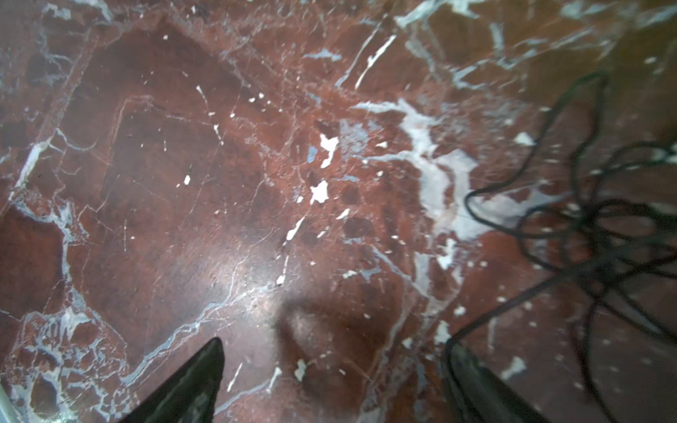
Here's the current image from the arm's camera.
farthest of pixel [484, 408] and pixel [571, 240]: Pixel [571, 240]
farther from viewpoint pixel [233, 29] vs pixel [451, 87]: Pixel [233, 29]
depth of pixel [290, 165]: 5.1 inches
